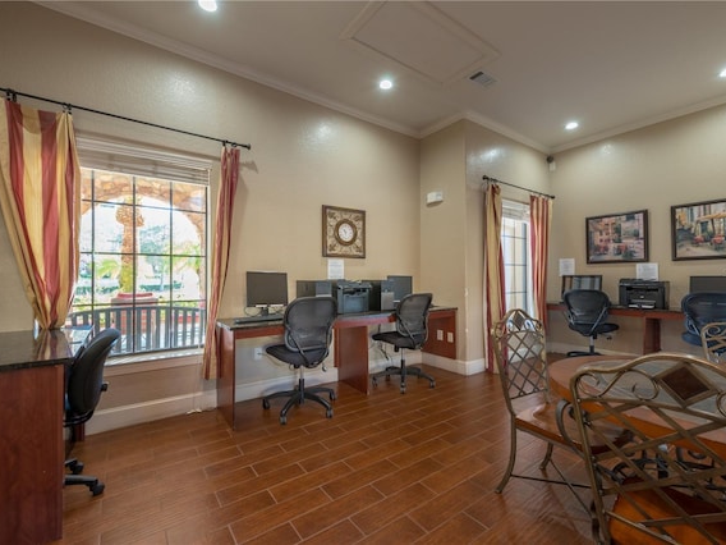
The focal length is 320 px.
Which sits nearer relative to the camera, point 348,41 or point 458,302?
point 348,41

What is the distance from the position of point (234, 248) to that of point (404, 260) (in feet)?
7.17

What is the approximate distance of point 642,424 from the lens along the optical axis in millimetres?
1077

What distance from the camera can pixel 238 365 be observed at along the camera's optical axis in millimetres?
3003

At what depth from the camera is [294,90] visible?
3.36m

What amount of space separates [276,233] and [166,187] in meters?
1.03

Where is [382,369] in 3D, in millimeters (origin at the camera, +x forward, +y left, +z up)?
(3996, -243, -1200)

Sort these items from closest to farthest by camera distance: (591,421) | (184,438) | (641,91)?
(591,421)
(184,438)
(641,91)

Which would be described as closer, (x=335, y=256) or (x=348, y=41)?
(x=348, y=41)

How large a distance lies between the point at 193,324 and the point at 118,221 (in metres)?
1.06

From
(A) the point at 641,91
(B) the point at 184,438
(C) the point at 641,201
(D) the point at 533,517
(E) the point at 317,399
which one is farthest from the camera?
(C) the point at 641,201

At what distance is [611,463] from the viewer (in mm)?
2098

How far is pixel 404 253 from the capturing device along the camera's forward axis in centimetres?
429

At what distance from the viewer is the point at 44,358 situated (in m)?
1.41

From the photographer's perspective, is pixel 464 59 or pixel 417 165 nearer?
pixel 464 59

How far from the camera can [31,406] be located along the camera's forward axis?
4.55ft

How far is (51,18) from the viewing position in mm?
2284

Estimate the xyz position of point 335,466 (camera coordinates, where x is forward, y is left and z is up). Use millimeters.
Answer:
(2007, 174, -1212)

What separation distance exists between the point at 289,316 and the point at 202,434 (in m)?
1.07

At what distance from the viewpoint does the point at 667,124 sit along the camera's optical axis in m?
4.03

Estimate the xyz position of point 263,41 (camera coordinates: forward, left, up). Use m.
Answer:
(2.72, 0.85, 1.97)

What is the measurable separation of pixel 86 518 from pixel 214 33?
3.35m

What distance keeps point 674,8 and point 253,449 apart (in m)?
4.41
